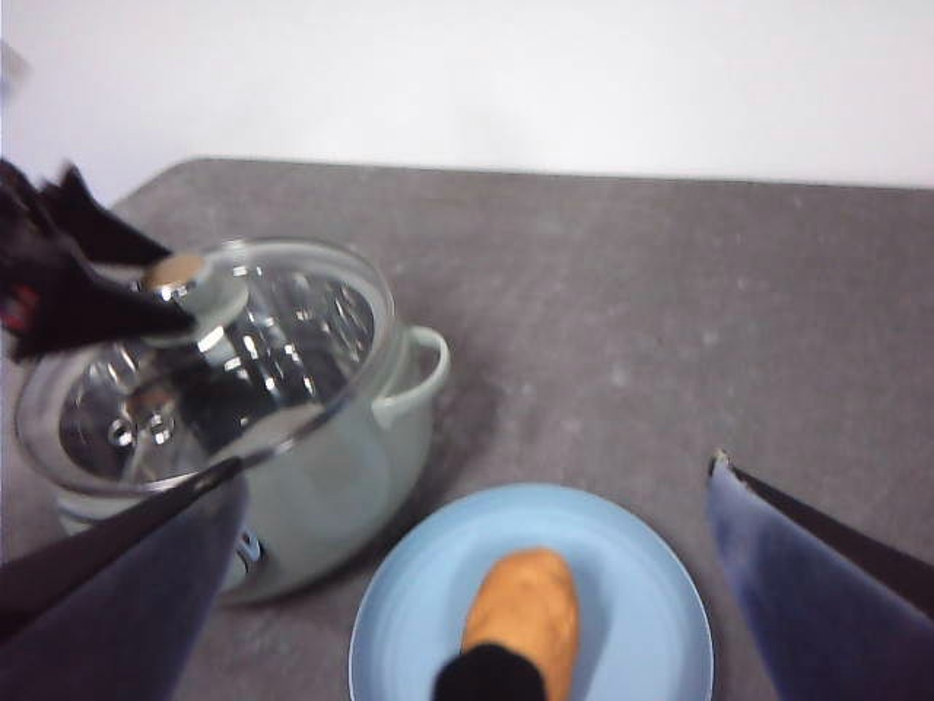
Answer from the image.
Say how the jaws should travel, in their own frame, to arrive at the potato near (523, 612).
The TCP reaches the potato near (523, 612) after a tool-frame translation of 0.023 meters right, 0.179 meters down and 0.153 meters forward.
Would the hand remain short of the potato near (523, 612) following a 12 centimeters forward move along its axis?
yes
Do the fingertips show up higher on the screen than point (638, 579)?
Yes.
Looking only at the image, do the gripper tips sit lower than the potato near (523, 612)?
No.
